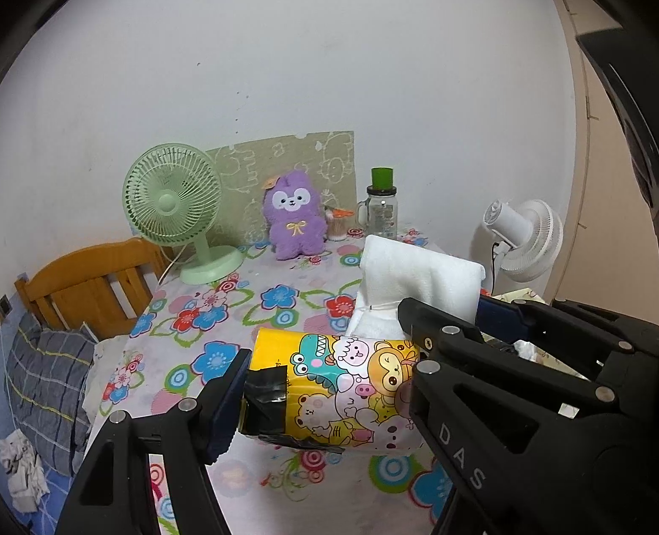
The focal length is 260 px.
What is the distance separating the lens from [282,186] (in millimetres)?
615

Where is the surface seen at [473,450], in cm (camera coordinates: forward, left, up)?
(4.0, -3.2, -3.9)

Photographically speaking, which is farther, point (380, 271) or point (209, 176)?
point (209, 176)

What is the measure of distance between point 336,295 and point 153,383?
0.349m

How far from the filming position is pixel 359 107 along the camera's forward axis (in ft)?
1.953

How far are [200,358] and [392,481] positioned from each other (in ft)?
1.040

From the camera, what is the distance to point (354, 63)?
0.529 metres

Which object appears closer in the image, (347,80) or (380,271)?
(380,271)

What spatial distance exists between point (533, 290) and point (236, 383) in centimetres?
144.5

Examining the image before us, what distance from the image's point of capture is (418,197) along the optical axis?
743 millimetres

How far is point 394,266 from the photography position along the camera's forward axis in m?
0.135

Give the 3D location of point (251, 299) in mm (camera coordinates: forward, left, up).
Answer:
(477, 149, -60)

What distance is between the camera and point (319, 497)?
0.177m

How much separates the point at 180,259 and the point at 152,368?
0.427m

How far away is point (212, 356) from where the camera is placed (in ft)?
1.160

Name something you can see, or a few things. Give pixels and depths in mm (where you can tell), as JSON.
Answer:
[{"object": "yellow cartoon-printed soft tissue pack", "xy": [340, 391], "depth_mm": 94}, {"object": "grey checked cloth", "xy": [45, 383]}, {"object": "white standing fan", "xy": [522, 239], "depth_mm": 650}, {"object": "green lid", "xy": [382, 178], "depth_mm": 567}, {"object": "purple plush toy", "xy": [292, 218], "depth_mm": 587}, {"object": "mint green desk fan", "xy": [175, 205], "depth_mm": 417}]

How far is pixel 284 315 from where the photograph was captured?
429 mm

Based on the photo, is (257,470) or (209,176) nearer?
(257,470)
